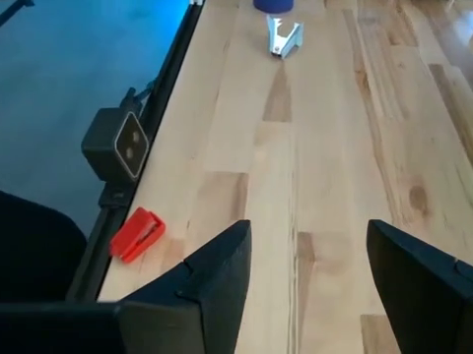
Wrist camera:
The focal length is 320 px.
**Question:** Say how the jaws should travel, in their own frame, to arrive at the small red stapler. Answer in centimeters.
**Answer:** Left: 11.6 cm, down: 6.5 cm and forward: 10.6 cm.

